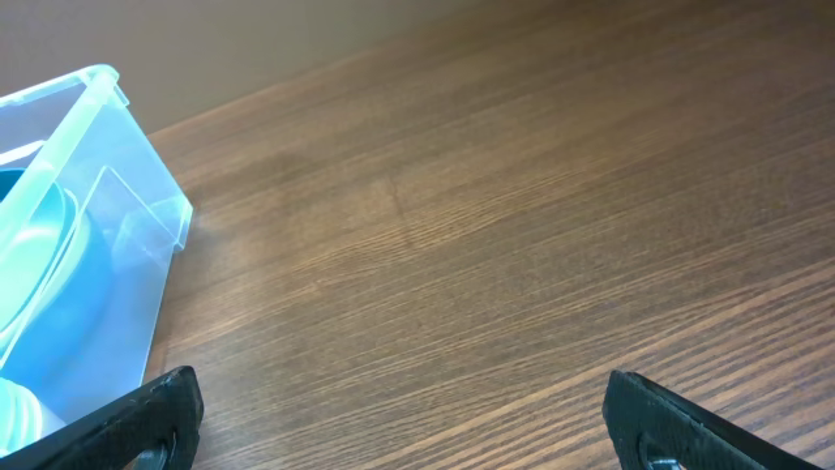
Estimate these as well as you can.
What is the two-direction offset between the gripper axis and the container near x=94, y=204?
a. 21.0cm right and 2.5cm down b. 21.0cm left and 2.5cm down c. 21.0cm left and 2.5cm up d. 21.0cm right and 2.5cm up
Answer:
b.
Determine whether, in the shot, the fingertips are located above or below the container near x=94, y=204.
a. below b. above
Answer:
a.
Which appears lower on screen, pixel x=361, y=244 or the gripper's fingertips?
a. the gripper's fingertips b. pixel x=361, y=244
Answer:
a.
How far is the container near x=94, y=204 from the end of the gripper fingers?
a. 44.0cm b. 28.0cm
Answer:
b.
